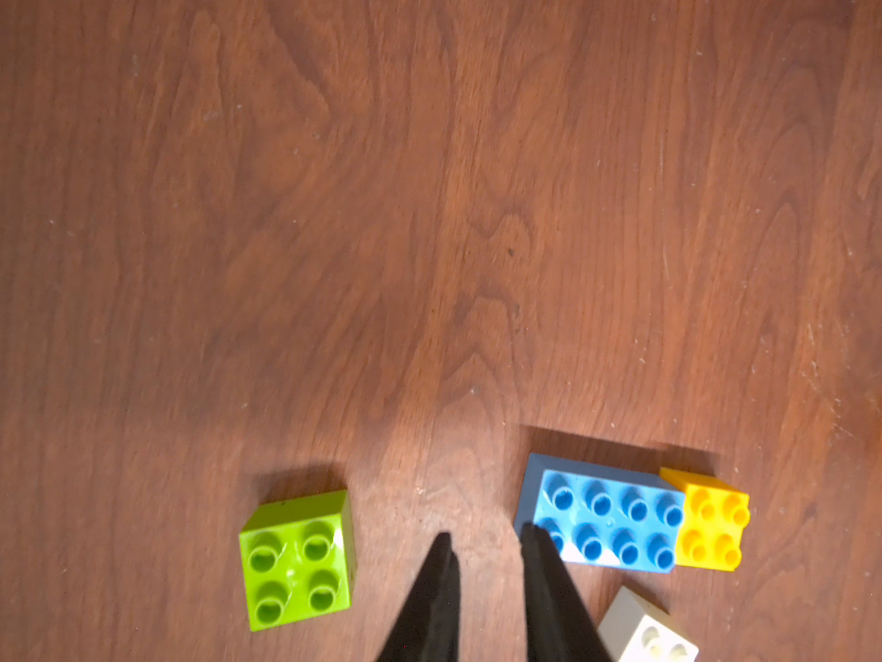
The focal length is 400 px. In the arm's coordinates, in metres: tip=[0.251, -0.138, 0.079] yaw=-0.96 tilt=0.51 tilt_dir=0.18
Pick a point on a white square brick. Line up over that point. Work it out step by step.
White square brick: at (640, 636)
Going straight down, the gripper lands at: (460, 442)
Gap right in the picture: about 0.071 m
Gap up in the picture: about -0.074 m
Picture right, in the arm's axes = (cos(yaw), sin(yaw)) = (cos(-0.96), sin(-0.96)) = (0.574, -0.819)
Picture up, in the arm's axes = (-sin(yaw), cos(yaw)) = (0.819, 0.574)
Move = gap right * picture right + gap up * picture up = 0.071 * (0.574, -0.819) + (-0.074) * (0.819, 0.574) = (-0.020, -0.101) m
New position = tip + move = (0.251, -0.138) + (-0.020, -0.101) = (0.231, -0.239) m
Length of the move = sqrt((-0.020)^2 + (-0.101)^2) = 0.103 m
Already lined up (within 0.02 m)? 0.103 >= 0.02, so no
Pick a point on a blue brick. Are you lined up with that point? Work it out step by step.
Blue brick: at (608, 511)
Going straight down, the gripper lands at: (460, 442)
Gap right in the picture: about 0.053 m
Gap up in the picture: about -0.021 m
Picture right, in the arm's axes = (cos(yaw), sin(yaw)) = (cos(-0.96), sin(-0.96)) = (0.574, -0.819)
Picture up, in the arm's axes = (-sin(yaw), cos(yaw)) = (0.819, 0.574)
Move = gap right * picture right + gap up * picture up = 0.053 * (0.574, -0.819) + (-0.021) * (0.819, 0.574) = (0.013, -0.055) m
New position = tip + move = (0.251, -0.138) + (0.013, -0.055) = (0.264, -0.193) m
Length of the move = sqrt(0.013^2 + (-0.055)^2) = 0.057 m
Lined up (within 0.02 m)? 0.057 >= 0.02, so no
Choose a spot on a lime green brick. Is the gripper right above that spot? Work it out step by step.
Lime green brick: at (296, 539)
Going straight down, the gripper lands at: (460, 442)
Gap right in the picture: about -0.057 m
Gap up in the picture: about -0.020 m
Picture right, in the arm's axes = (cos(yaw), sin(yaw)) = (cos(-0.96), sin(-0.96)) = (0.574, -0.819)
Picture up, in the arm's axes = (-sin(yaw), cos(yaw)) = (0.819, 0.574)
Move = gap right * picture right + gap up * picture up = -0.057 * (0.574, -0.819) + (-0.020) * (0.819, 0.574) = (-0.049, 0.035) m
New position = tip + move = (0.251, -0.138) + (-0.049, 0.035) = (0.202, -0.103) m
Length of the move = sqrt((-0.049)^2 + 0.035^2) = 0.060 m
Lined up (within 0.02 m)? 0.060 >= 0.02, so no
